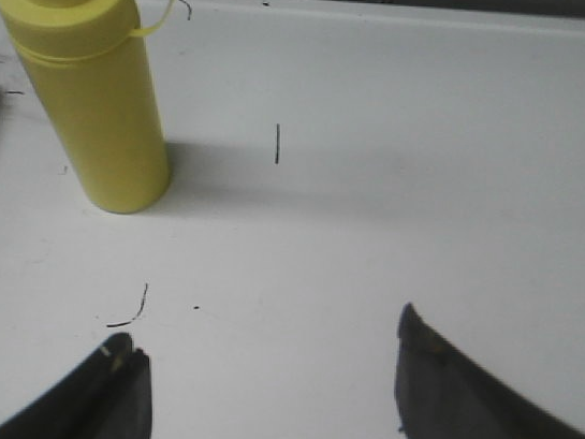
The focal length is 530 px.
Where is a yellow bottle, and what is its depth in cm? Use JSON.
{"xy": [71, 26], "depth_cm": 23.0}
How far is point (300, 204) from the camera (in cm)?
38.1
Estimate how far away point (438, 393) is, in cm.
9.1
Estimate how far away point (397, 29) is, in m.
0.472
